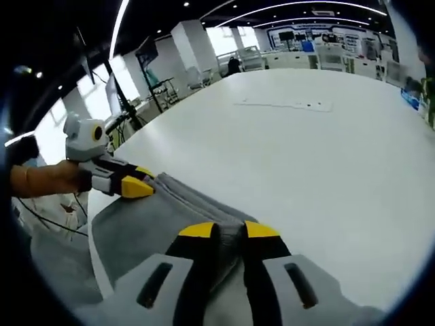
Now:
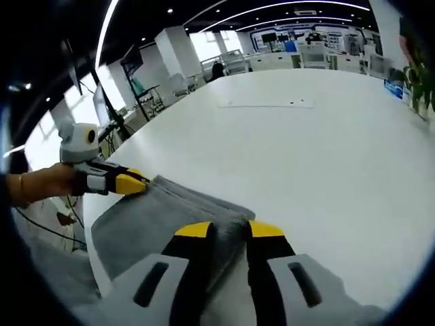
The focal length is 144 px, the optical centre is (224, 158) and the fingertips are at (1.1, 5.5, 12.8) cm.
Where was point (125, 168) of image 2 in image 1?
[133, 167]
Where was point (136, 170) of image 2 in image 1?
[145, 169]
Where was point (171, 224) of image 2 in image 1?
[175, 224]
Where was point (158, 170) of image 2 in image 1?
[166, 166]
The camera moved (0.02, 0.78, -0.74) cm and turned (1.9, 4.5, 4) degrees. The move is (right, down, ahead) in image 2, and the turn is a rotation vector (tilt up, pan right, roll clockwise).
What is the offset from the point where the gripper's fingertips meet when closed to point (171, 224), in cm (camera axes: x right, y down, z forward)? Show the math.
Same point in image 1: (175, 224)
Lens distortion: noticeable, but triangulation still works here
Without the rotation = (175, 224) rotated by (-1.9, -4.5, -4) degrees = (166, 236)
Shift in y = 236 - 224 = 12 px
Pixels from centre = 236 - 158 = 78 px
Depth = (focal length * move down - pixels from centre * move ahead) / shift = (144 * 0.78 - 78 * (-0.74)) / 12 = (112.32 - (-57.72)) / 12 = 170.04 / 12 = 14.2 cm
Right of the camera ≈ -6.0 cm
Down from the camera ≈ 7.5 cm
Offset = (right, down, depth) - fingertips = (-6.0, 7.5, 14.2) - (1.1, 5.5, 12.8) = (-7.1, 2.0, 1.4) cm
Is that point where the fingertips would close? no
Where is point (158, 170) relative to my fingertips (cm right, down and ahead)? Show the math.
Same point in image 1: (166, 166)
Lens distortion: small
Without the rotation = (166, 166) rotated by (-1.9, -4.5, -4) degrees = (153, 176)
Shift in y = 176 - 170 = 6 px, too small to triangulate
Depth by eye ≈ 29.1 cm
Right of the camera ≈ -14.7 cm
Down from the camera ≈ 2.6 cm
Offset = (right, down, depth) - fingertips = (-14.7, 2.6, 29.1) - (1.1, 5.5, 12.8) = (-15.8, -2.9, 16.3) cm
Is that point where the fingertips would close? no
